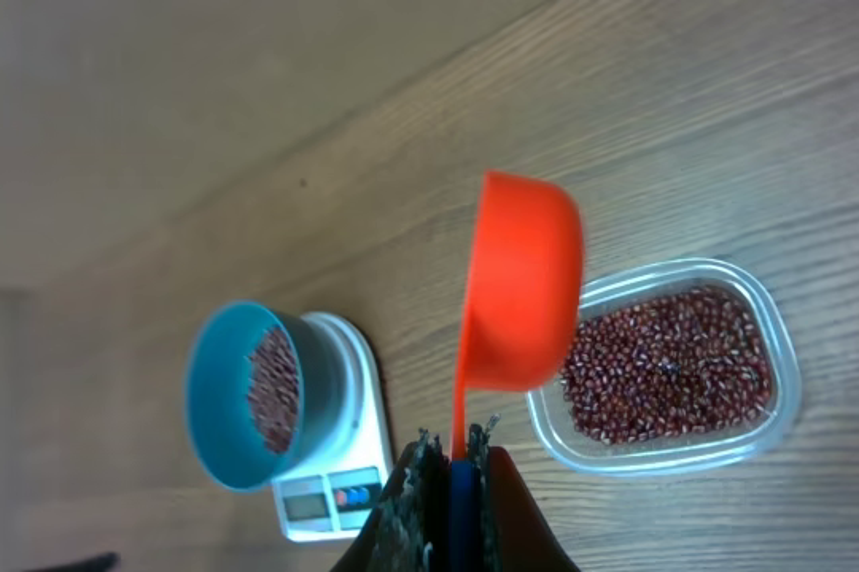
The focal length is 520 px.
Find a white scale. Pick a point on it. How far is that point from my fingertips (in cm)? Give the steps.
Where the fingertips would meet: at (472, 472), depth ≈ 9.5 cm
White scale: at (326, 491), depth ≈ 50.2 cm
Ahead = object depth - fingertip depth = 50.2 - 9.5 = 40.7 cm
Right of the fingertips ≈ -14.2 cm
Down from the fingertips ≈ 16.9 cm
Straight-line distance = √(ahead² + right² + down²) = √(40.7² + (-14.2)² + 16.9²) = 46.3 cm
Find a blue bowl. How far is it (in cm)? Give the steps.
Pixel: (242, 463)
Edge pixels: (227, 487), (289, 317)
Apparent size = √((289 - 227)² + (487 - 317)²) = 181 px
True size ≈ 16.6 cm
Depth = focal length · true size / apparent size = 520 · 16.6 / 181 = 47.7 cm
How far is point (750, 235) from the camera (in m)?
0.356
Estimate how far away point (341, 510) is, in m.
0.492
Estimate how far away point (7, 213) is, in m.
0.653
